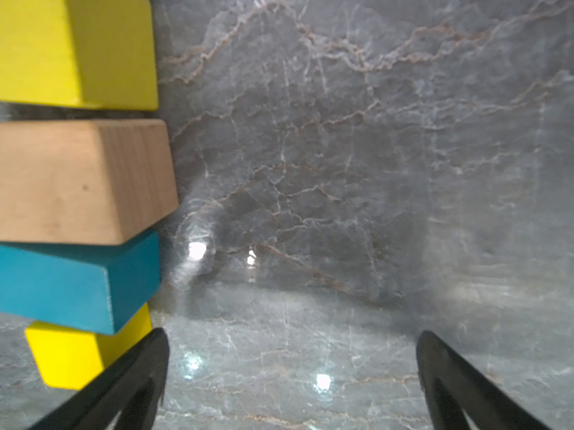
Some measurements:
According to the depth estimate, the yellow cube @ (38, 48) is 51mm from the camera.
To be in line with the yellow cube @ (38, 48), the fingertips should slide 53mm left.
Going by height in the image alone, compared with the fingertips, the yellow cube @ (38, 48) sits higher.
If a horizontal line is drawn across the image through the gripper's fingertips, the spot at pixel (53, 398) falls below it.
